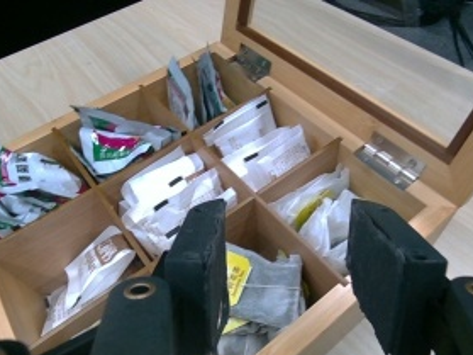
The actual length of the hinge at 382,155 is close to 4 cm.
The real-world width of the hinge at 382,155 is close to 2 cm.
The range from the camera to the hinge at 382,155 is 23 cm.
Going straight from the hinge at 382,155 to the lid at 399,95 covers 18 cm.
